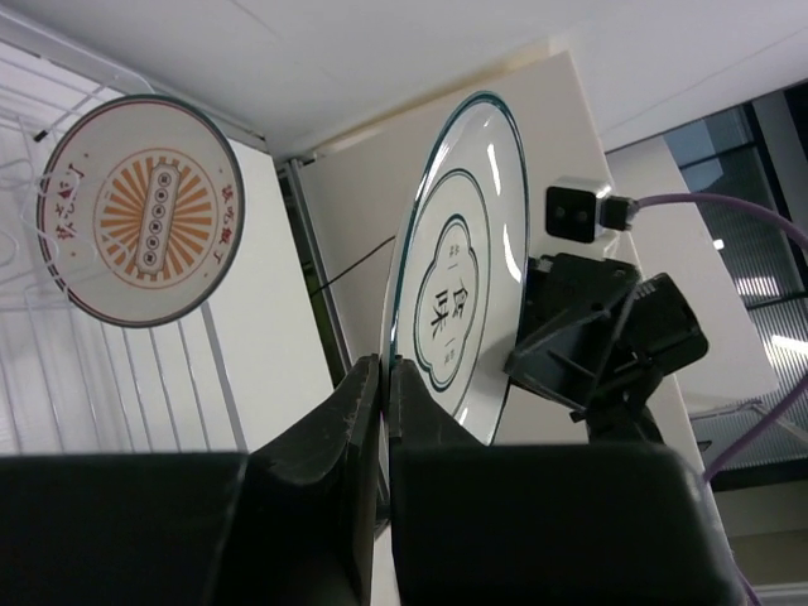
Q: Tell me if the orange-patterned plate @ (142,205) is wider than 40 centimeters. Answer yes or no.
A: no
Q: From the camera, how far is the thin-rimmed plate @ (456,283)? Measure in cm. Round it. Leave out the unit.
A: 20
